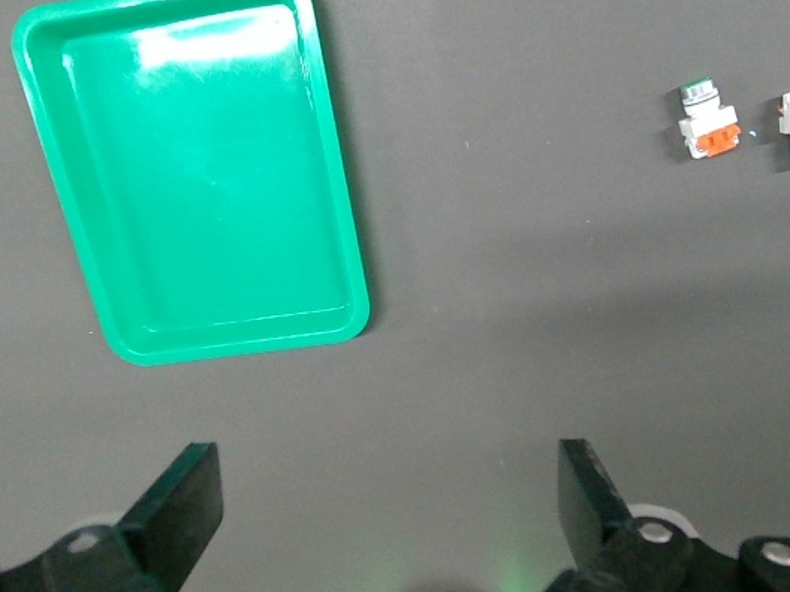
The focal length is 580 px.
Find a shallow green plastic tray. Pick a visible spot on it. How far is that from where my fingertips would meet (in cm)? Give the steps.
Where the fingertips would meet: pixel (391, 479), depth ≈ 16.4 cm
Shallow green plastic tray: pixel (178, 97), depth ≈ 52.1 cm
Forward = object depth - fingertip depth = 52.1 - 16.4 = 35.7 cm
Right of the fingertips ≈ -21.5 cm
Down from the fingertips ≈ -20.9 cm
Distance = √(forward² + right² + down²) = √(35.7² + (-21.5)² + (-20.9)²) = 46.6 cm
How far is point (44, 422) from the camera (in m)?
0.62
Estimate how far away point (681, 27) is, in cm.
48.7
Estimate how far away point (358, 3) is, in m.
0.49
